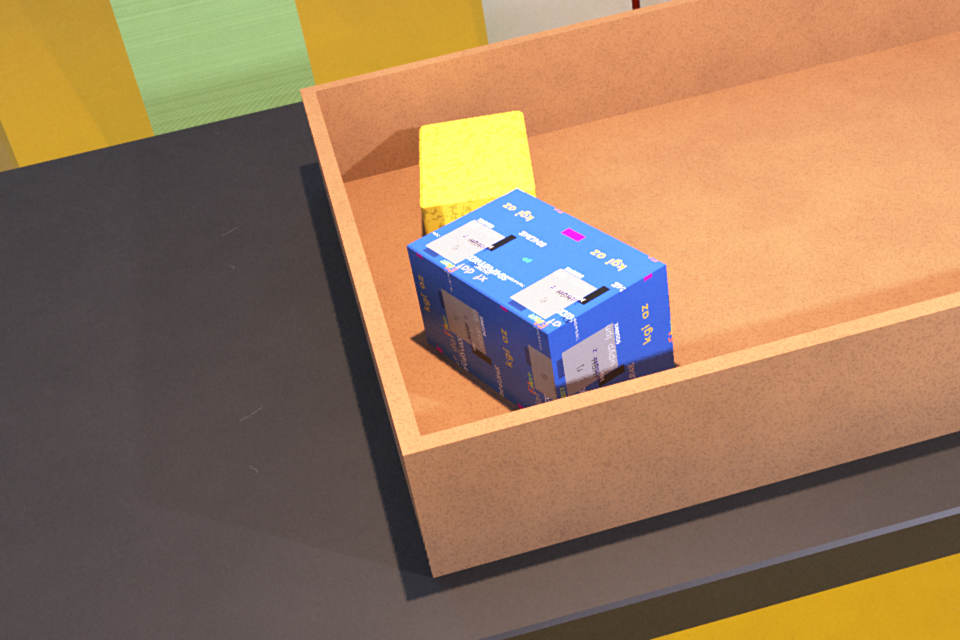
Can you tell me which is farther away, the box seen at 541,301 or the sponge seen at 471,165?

the sponge

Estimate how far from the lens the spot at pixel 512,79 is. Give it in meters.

0.897 m

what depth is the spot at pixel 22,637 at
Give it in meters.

0.602 m

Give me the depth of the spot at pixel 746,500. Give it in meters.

0.603 m

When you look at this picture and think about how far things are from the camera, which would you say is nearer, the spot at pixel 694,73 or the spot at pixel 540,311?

the spot at pixel 540,311

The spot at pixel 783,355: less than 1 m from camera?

yes

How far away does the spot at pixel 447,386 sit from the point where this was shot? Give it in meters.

0.703 m

